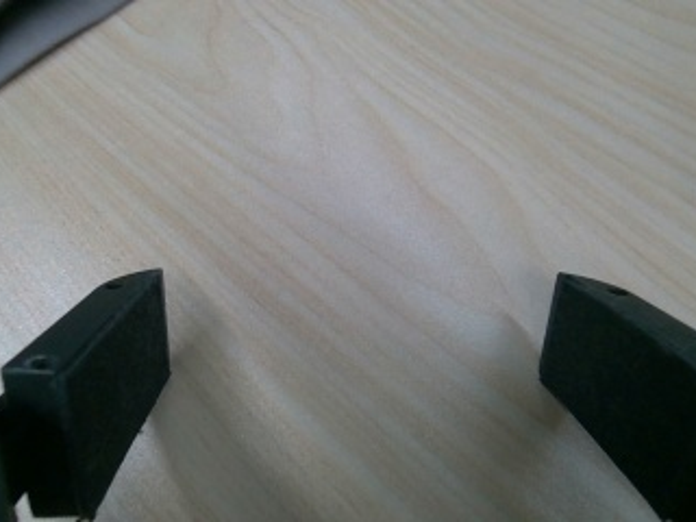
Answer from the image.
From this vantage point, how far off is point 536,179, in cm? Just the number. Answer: 12.5
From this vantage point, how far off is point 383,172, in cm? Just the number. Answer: 12.3
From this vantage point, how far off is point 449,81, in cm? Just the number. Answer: 13.6
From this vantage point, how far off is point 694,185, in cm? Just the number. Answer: 12.8
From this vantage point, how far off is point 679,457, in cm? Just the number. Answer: 6.4
